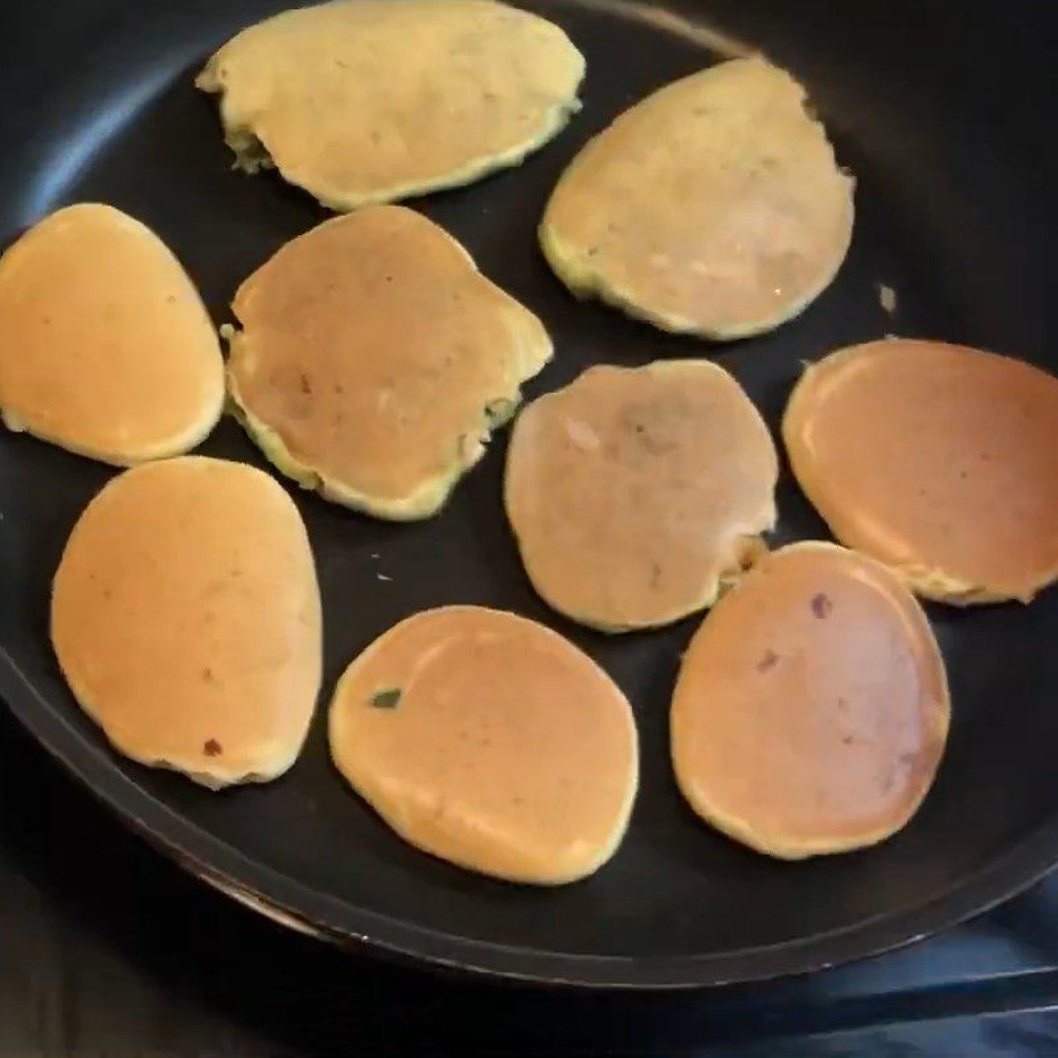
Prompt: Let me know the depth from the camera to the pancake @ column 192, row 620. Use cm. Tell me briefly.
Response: About 51.4 cm.

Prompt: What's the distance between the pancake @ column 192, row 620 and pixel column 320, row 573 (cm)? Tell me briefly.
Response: Best guess: 4.1 cm.

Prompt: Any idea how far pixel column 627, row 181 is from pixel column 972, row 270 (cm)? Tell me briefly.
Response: Estimated: 9.7 cm.

